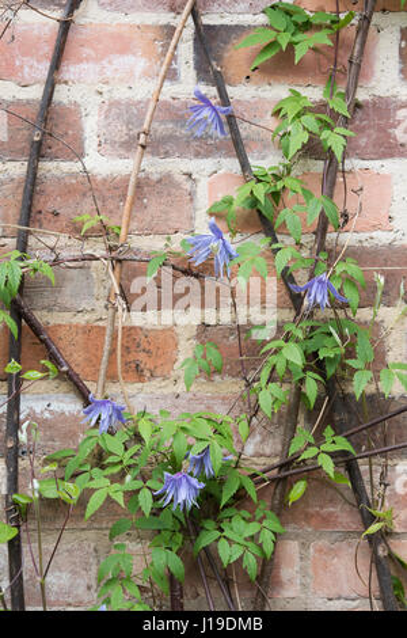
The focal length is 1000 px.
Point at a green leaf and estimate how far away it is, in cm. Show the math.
Location: (257, 38)
Opposite edges: (235, 46), (274, 31)
Span in pixels = √((274 - 235)² + (46 - 31)²) = 42 px
Real span ≈ 5.0 cm
Distance = focal length × real span / span in pixels = 1000 × 5.0 / 42 = 119.0 cm
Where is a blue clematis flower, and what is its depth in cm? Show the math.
Location: (212, 249)
Opposite edges: (201, 235), (228, 274)
Span in pixels = √((228 - 201)² + (274 - 235)²) = 47 px
Real span ≈ 5.4 cm
Distance = focal length × real span / span in pixels = 1000 × 5.4 / 47 = 114.9 cm
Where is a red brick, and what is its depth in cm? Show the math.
Location: (312, 182)
Opposite edges: (208, 197), (391, 201)
Span in pixels = √((391 - 208)² + (201 - 197)²) = 183 px
Real span ≈ 22.2 cm
Distance = focal length × real span / span in pixels = 1000 × 22.2 / 183 = 121.3 cm
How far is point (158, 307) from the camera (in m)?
1.211
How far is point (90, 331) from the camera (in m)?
1.209
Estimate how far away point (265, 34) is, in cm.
118.8
